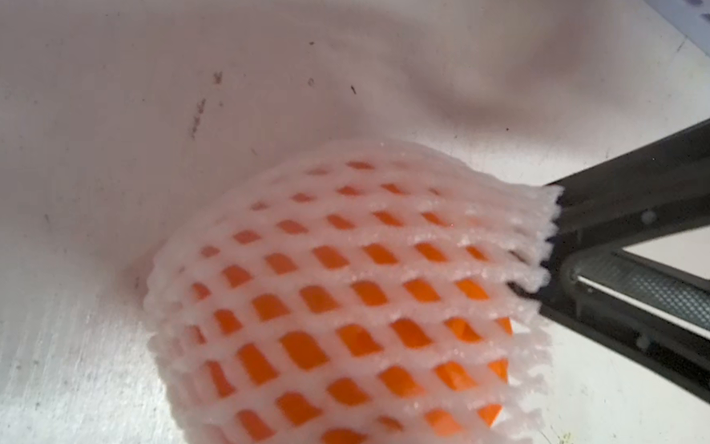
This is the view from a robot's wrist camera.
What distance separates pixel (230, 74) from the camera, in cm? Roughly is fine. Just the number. 15
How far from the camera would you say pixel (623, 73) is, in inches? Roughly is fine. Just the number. 8
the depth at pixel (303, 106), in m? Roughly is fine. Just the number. 0.16
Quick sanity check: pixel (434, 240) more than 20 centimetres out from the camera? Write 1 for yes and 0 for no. 0
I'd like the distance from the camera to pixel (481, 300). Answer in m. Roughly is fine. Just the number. 0.10
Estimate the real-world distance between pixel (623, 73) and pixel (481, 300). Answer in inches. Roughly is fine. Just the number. 6
